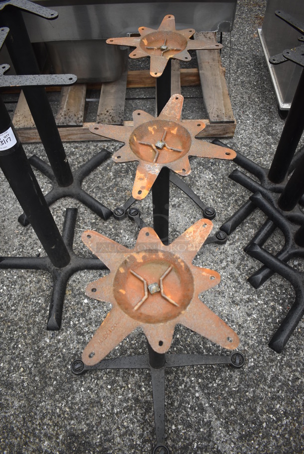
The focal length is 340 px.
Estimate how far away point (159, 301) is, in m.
0.664
